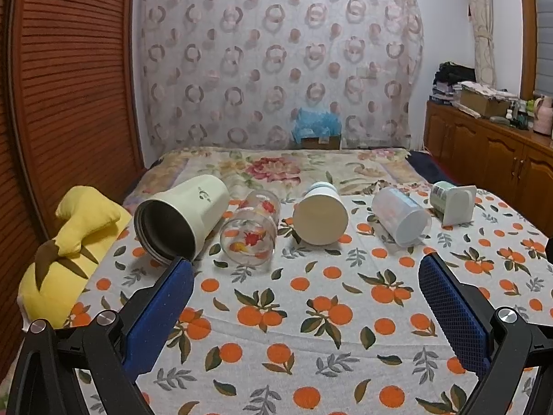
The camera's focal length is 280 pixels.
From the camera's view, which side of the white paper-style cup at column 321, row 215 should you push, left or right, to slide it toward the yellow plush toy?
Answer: right
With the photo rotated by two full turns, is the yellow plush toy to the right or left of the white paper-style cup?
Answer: left
